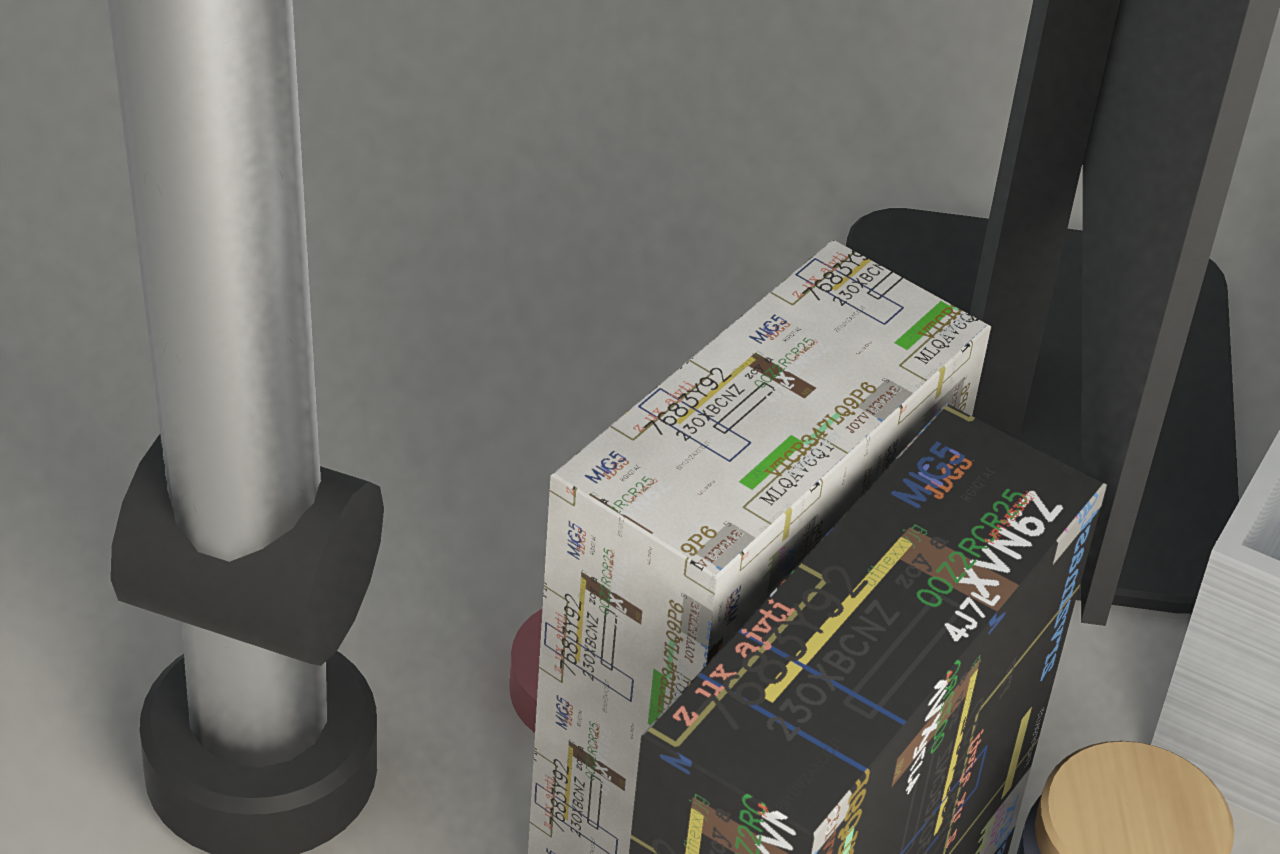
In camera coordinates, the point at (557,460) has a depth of 1.118 m.
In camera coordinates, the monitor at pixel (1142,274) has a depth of 0.839 m.
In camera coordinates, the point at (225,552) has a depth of 0.874 m.
